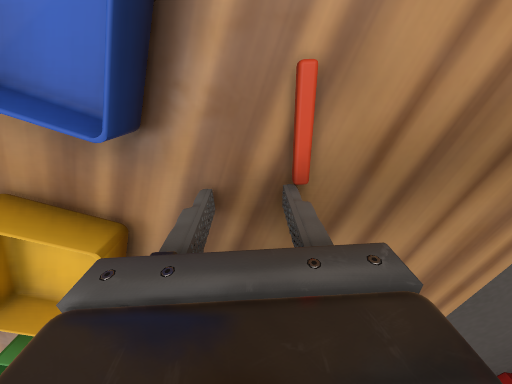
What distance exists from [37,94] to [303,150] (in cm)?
17.1

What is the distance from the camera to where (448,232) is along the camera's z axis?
18.5cm

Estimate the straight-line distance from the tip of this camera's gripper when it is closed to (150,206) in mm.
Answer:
81

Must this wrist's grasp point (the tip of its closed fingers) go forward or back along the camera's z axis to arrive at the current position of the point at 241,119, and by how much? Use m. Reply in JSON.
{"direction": "back", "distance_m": 0.027}

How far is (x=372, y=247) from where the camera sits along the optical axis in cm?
7.4

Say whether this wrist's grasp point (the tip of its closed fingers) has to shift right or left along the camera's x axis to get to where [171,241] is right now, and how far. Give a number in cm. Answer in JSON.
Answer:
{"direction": "left", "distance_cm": 3.7}

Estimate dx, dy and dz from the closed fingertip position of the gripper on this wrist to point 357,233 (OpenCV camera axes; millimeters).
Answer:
(99, 34, 19)

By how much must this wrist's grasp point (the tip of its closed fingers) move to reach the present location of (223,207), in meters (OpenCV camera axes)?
(-0.021, 0.009, 0.004)

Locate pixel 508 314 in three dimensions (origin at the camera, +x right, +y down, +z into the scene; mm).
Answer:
(2111, 1024, 1673)

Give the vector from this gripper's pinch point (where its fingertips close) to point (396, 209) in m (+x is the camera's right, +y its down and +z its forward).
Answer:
(0.127, 0.011, 0.009)

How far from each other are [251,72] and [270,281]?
0.120 meters

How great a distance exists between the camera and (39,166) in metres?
0.148

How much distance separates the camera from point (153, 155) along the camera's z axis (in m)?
0.147

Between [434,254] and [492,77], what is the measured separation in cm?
15.3

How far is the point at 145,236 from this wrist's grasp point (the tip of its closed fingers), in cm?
10.0

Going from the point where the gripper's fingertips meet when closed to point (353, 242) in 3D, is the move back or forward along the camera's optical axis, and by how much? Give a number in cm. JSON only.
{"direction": "forward", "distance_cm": 2.4}

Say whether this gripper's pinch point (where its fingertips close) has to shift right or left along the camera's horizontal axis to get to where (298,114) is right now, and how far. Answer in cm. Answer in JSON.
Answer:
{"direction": "right", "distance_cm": 3.3}

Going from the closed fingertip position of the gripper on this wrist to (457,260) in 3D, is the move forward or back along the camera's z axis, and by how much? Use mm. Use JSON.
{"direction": "forward", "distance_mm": 37}

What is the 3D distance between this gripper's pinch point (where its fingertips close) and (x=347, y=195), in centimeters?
8.2

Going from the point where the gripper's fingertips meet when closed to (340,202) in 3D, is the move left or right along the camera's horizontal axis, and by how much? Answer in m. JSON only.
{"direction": "right", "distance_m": 0.077}
